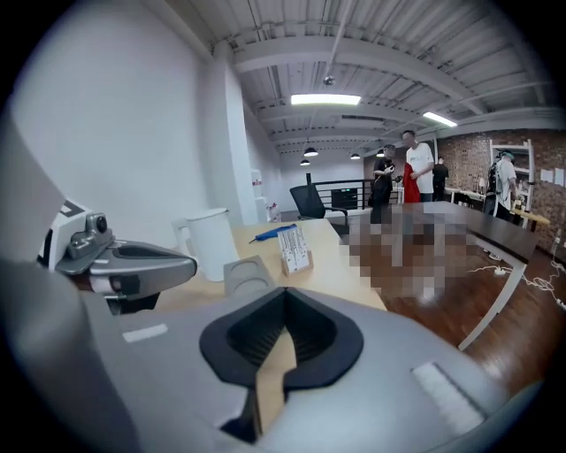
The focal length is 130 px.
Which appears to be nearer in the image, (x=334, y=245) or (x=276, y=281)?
(x=276, y=281)

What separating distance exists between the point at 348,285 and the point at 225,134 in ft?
4.755

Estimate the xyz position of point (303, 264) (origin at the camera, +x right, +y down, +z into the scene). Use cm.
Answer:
(5.9, 13.4, 42.2)

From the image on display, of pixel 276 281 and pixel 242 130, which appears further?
pixel 242 130

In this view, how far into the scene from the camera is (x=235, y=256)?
1.435ft

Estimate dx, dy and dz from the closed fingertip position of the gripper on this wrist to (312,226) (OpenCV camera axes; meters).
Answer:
(0.172, -0.030, 0.698)

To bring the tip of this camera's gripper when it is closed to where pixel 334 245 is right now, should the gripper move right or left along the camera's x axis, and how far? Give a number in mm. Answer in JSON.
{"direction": "right", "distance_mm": 217}

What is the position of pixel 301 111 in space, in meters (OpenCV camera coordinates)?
(0.380, -2.787, 2.719)

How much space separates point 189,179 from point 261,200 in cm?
118.2

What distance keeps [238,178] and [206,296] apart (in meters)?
1.163

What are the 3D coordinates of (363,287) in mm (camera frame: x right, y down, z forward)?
(210, 172, 308)

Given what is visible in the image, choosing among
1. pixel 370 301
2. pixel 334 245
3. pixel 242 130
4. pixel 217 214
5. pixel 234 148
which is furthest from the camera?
pixel 242 130

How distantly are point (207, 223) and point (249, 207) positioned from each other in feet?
3.934

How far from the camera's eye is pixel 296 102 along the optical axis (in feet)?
5.624

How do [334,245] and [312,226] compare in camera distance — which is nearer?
[334,245]

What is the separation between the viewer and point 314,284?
1.160ft

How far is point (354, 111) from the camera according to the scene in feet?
8.337

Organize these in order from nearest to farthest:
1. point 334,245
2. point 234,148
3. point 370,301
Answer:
1. point 370,301
2. point 334,245
3. point 234,148

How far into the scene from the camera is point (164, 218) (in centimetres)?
65.2

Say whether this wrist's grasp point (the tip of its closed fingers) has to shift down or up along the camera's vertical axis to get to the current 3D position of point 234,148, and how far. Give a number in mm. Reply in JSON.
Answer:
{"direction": "up", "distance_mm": 808}

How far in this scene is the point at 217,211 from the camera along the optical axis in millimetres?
373

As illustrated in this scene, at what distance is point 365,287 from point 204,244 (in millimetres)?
471

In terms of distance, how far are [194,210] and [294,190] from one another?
1068mm

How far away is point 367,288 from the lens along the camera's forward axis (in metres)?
0.300

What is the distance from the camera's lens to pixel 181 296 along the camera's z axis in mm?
322

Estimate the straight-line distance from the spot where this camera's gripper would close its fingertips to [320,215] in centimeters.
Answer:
161.9

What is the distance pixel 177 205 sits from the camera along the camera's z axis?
0.767m
